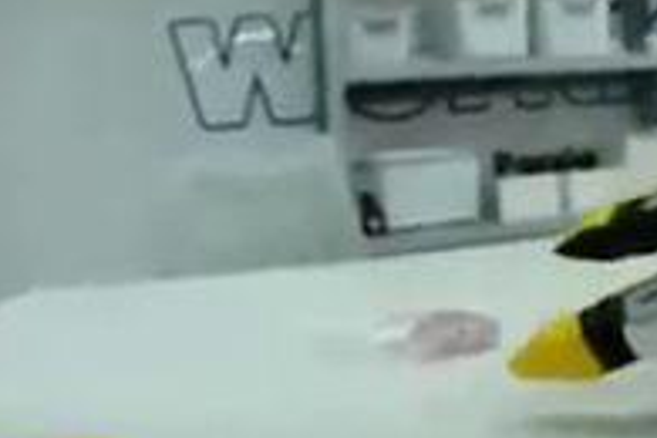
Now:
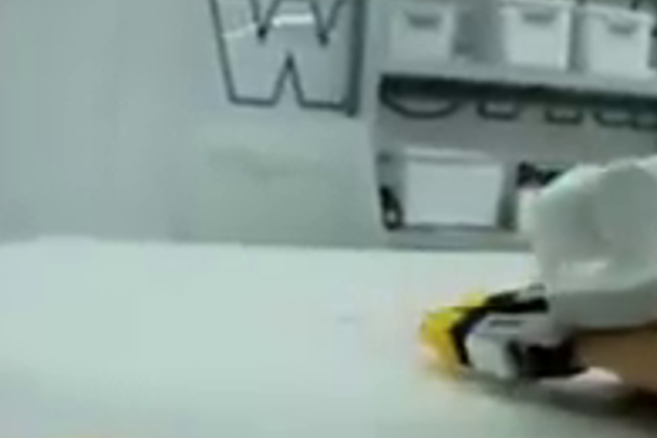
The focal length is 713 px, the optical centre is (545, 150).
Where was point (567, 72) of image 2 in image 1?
[530, 58]
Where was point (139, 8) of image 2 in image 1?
[101, 50]
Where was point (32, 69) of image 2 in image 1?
[3, 125]
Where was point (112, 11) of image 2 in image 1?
[75, 57]
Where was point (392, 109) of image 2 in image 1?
[362, 116]
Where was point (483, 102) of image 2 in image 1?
[452, 98]
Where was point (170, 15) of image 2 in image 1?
[132, 53]
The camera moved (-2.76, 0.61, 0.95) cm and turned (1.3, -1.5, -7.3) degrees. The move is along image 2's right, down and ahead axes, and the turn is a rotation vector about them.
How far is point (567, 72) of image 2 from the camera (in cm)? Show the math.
Match in image 1: (530, 58)
Lens distortion: small
Without the rotation = (530, 58) rotated by (-1.3, 1.5, 7.3) degrees = (559, 74)
Parallax in x = 559 − 567 = -8 px, too small to triangulate
Depth by eye ≈ 218.8 cm
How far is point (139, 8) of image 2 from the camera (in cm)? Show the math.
Match in image 1: (101, 50)
Lens distortion: too large to triangulate
Depth by eye ≈ 233.7 cm
